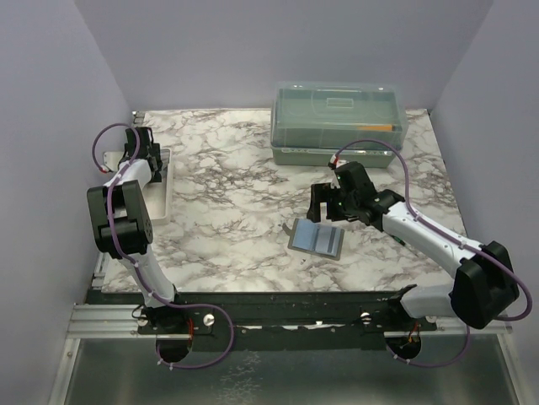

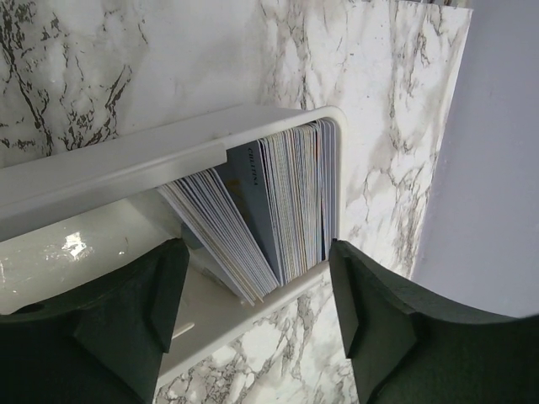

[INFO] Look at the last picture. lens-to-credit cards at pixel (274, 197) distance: 14.7 centimetres.
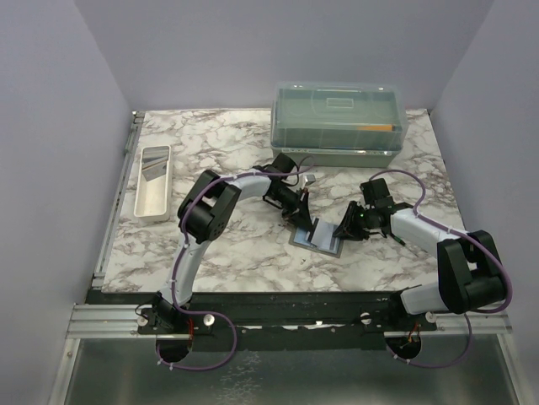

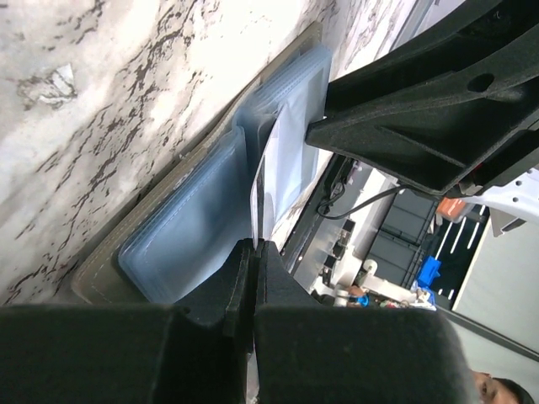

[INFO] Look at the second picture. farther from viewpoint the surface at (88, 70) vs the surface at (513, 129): The surface at (513, 129).
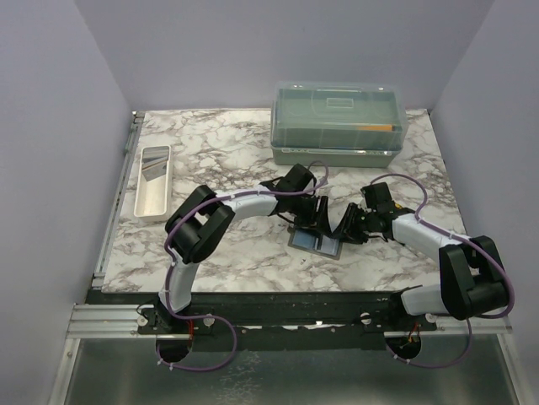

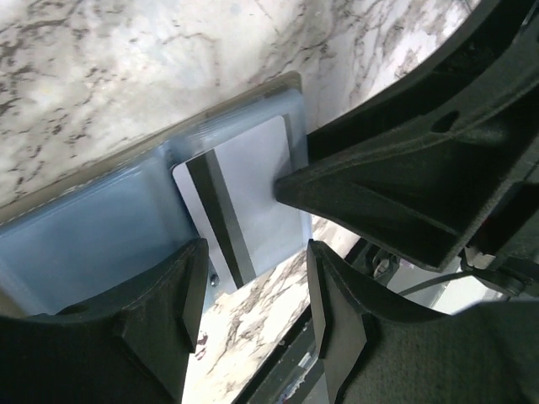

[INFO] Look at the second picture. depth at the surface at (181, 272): 13.6 centimetres.
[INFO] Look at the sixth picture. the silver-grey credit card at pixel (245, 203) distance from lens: 15.4 centimetres.
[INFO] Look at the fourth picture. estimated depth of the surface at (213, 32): 10.0 centimetres.
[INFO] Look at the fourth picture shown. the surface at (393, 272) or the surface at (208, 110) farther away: The surface at (393, 272).
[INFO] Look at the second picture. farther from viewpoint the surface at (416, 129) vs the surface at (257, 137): The surface at (416, 129).
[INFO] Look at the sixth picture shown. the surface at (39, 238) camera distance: 10.3 centimetres.
